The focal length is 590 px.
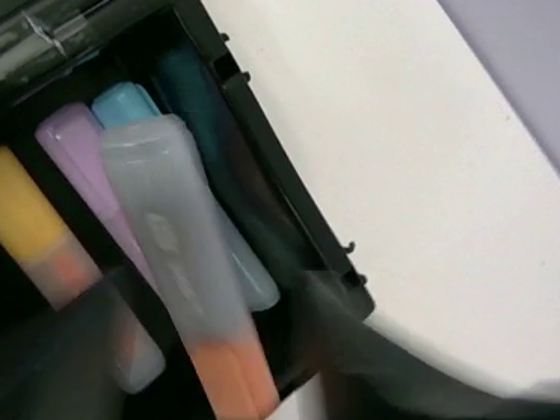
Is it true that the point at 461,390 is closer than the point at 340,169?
Yes

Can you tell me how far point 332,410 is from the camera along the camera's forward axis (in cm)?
8.9

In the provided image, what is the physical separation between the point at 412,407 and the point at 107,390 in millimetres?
74

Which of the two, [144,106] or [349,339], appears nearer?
[349,339]

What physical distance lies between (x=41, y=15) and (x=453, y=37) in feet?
0.79

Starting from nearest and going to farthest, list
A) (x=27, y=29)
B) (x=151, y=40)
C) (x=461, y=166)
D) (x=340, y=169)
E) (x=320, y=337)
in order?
(x=320, y=337) < (x=27, y=29) < (x=151, y=40) < (x=340, y=169) < (x=461, y=166)

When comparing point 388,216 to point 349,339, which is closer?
point 349,339

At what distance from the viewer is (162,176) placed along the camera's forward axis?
15.1cm

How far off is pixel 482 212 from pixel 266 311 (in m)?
0.16

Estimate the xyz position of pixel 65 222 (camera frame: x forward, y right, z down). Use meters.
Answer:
(0.233, -0.086, 0.005)

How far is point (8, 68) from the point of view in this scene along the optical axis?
15.6 centimetres

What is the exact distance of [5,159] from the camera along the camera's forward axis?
20.7cm

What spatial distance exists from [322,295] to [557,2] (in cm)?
22.3

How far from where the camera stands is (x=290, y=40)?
0.28m

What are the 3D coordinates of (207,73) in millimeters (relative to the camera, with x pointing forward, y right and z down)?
(187, -23, -43)

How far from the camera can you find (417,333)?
13.58 inches

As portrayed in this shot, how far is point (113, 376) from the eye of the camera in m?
0.12

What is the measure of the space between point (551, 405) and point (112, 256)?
0.740ft

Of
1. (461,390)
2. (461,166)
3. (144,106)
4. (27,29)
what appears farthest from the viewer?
(461,166)

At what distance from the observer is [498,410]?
42mm

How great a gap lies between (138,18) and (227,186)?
0.289 ft

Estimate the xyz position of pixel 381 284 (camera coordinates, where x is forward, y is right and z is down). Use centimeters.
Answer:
(32.8, 5.4, 4.1)

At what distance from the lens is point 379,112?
31.5 centimetres
